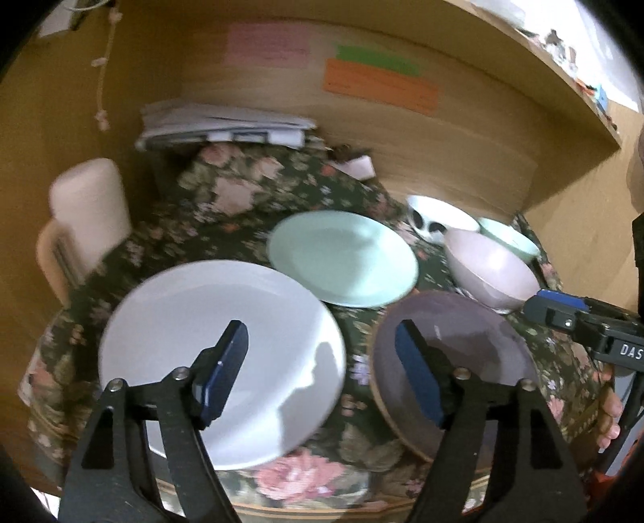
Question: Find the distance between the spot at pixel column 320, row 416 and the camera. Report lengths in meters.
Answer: 0.13 m

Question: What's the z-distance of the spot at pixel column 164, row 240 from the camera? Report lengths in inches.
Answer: 10 in

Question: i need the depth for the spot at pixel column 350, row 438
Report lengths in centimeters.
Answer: 14 cm

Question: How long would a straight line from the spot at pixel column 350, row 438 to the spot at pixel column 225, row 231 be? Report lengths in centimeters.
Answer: 28 cm

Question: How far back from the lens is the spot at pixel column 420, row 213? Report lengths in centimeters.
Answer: 36 cm

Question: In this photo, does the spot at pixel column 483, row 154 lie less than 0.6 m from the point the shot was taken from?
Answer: yes

